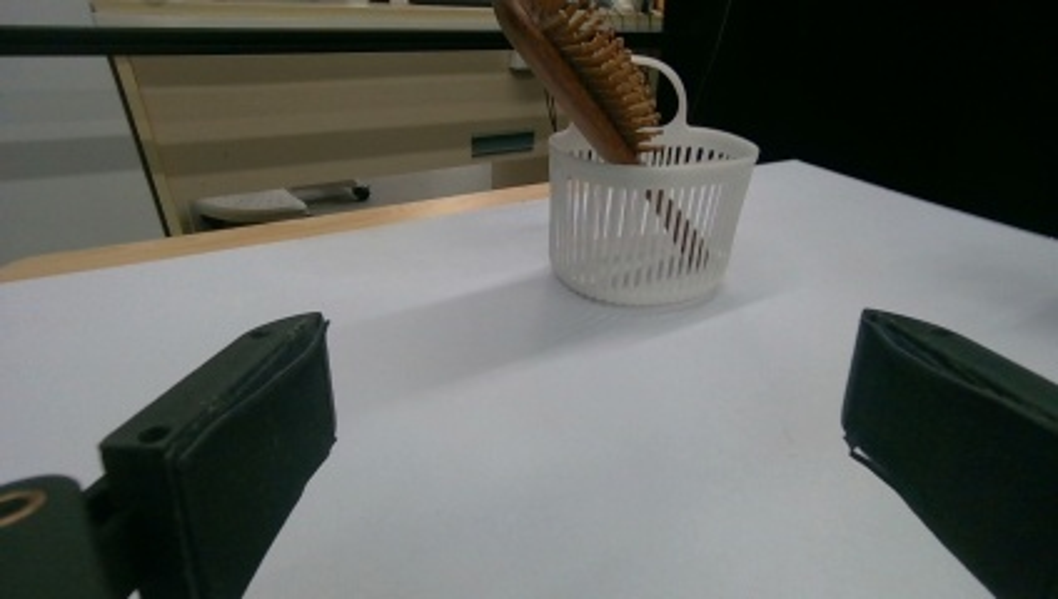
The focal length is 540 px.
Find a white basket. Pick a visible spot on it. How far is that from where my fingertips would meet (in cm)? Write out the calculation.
Where the fingertips would meet: pixel (579, 331), depth ≈ 11.2 cm
White basket: pixel (645, 218), depth ≈ 31.4 cm
Forward = object depth - fingertip depth = 31.4 - 11.2 = 20.2 cm
Right of the fingertips ≈ 5.7 cm
Down from the fingertips ≈ -5.3 cm
Distance = √(forward² + right² + down²) = √(20.2² + 5.7² + (-5.3)²) = 21.6 cm
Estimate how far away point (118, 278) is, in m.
0.35
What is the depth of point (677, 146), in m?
0.40
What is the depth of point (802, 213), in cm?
52.8
